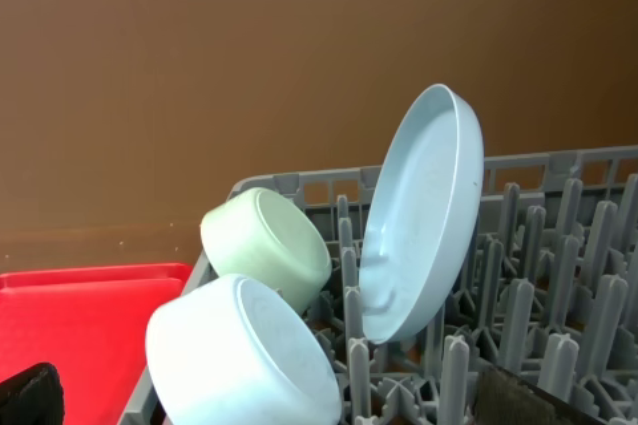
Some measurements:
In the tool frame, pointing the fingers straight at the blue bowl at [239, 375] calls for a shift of 1 cm left and 6 cm down.
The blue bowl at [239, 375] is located 10 cm from the end effector's fingertips.
